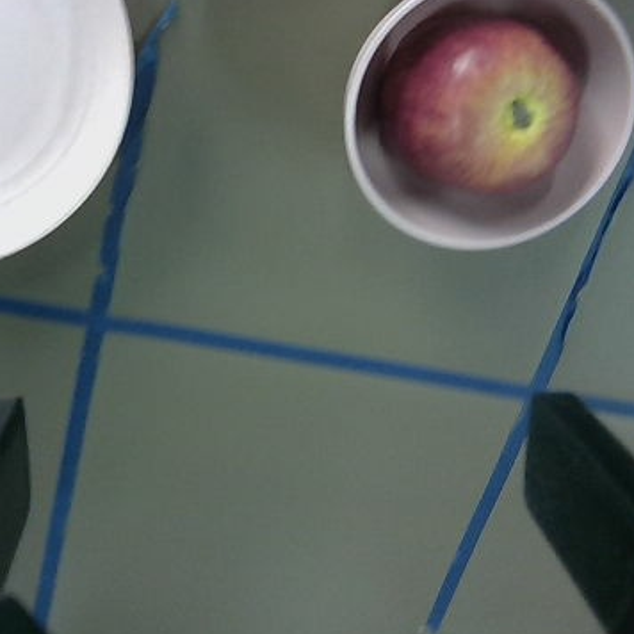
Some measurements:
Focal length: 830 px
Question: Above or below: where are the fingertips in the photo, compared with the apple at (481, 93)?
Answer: below

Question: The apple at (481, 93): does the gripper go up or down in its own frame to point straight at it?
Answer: up

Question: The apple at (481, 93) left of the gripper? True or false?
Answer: false

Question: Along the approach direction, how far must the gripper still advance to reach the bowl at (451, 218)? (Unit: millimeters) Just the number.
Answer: 207

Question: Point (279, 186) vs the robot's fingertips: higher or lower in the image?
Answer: higher

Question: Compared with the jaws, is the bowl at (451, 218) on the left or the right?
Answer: right

